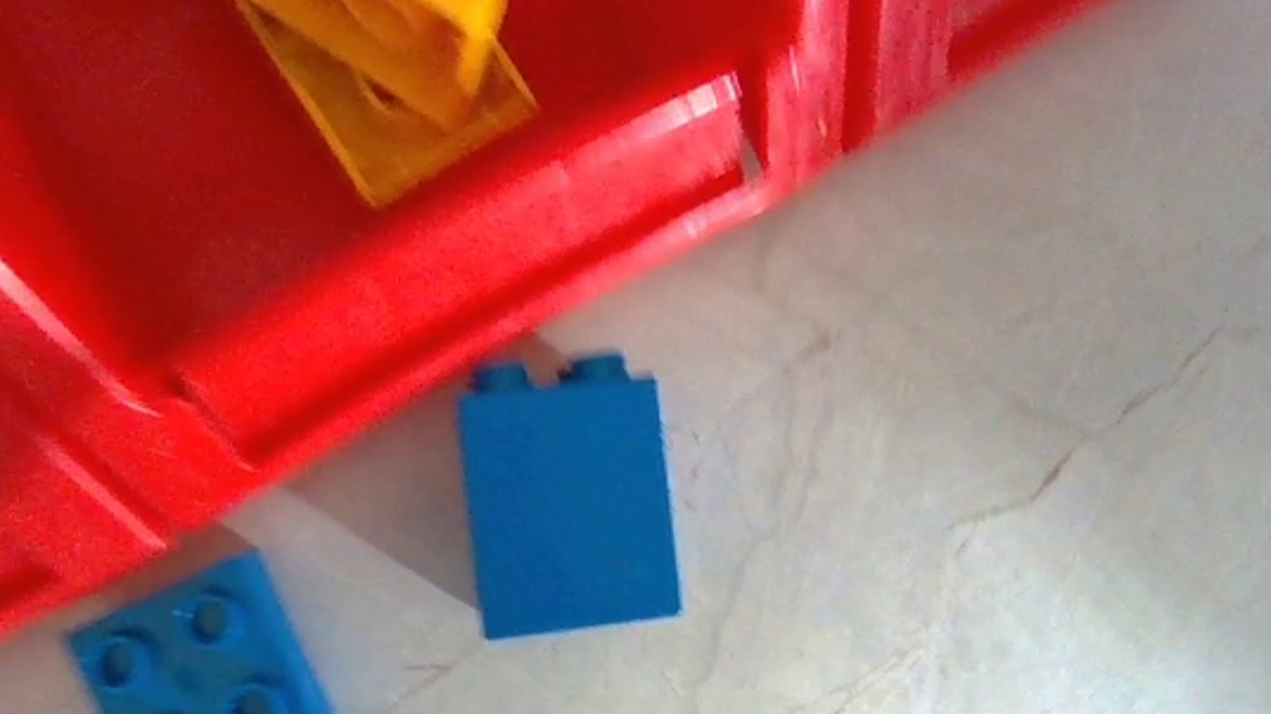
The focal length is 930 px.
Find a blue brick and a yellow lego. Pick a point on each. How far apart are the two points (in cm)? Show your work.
Blue brick: at (570, 501), depth: about 14.4 cm
Yellow lego: at (361, 20), depth: about 13.4 cm
Difference across the image: about 7.6 cm
Depth difference = 14.4 - 13.4 = 1.0 cm
Straight-line distance = sqrt(difference across the image^2 + depth difference^2) = sqrt(7.6^2 + 1.0^2) = 7.7 cm
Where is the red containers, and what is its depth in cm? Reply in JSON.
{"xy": [243, 328], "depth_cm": 12.5}
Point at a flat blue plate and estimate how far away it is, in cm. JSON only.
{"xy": [209, 696], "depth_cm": 15.2}
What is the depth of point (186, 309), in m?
0.164
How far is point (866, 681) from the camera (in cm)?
18.3
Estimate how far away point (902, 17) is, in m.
0.130
